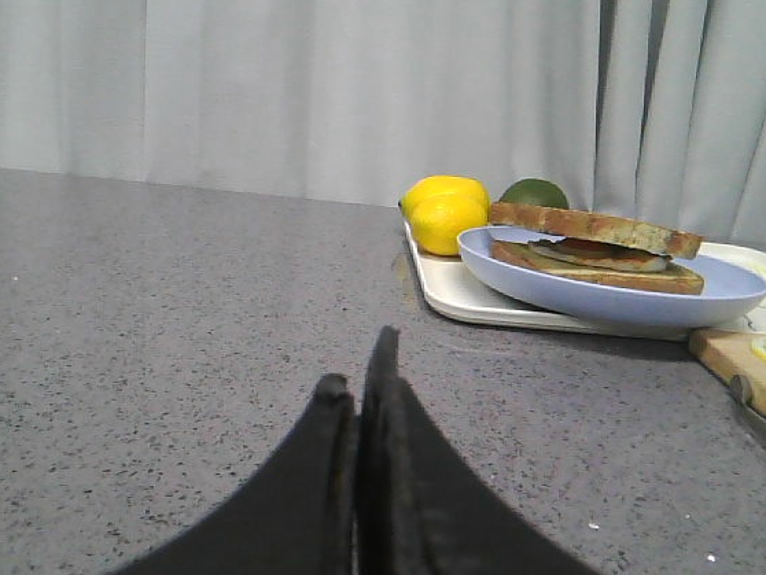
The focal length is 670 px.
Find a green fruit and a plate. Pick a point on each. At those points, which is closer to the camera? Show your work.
Green fruit: pixel (529, 191), depth: about 64.3 cm
Plate: pixel (691, 309), depth: about 41.7 cm
Depths: 41.7 < 64.3
Closer: plate
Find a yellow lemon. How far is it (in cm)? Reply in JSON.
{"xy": [431, 185], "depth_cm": 64.3}
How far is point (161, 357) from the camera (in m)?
0.367
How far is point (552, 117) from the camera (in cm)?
76.9
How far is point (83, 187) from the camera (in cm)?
71.8
